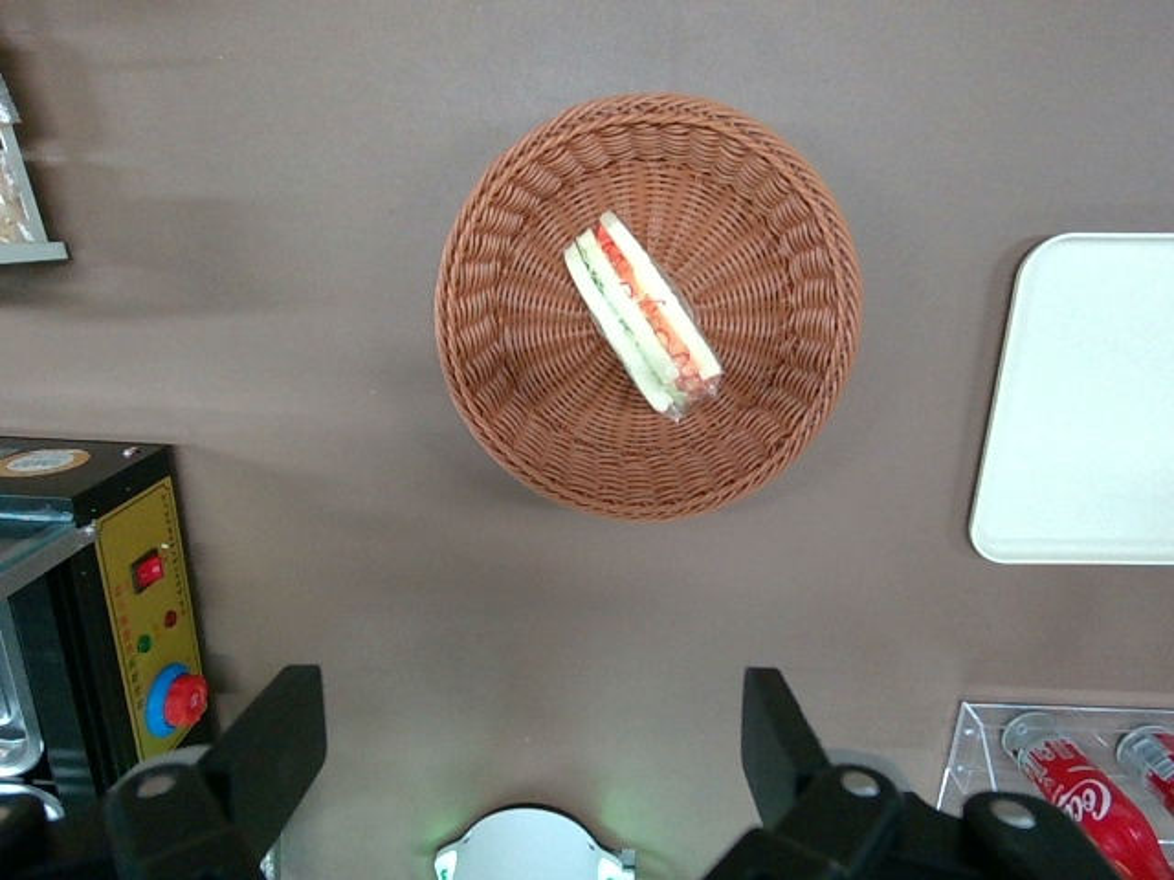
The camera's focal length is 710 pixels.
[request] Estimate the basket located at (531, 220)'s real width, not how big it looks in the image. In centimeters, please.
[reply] roughly 29.0 cm
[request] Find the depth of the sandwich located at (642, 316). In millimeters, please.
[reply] roughly 451 mm
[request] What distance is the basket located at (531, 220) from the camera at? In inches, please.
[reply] roughly 20.1 in
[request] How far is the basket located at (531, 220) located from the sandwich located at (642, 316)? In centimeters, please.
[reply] roughly 12.6 cm
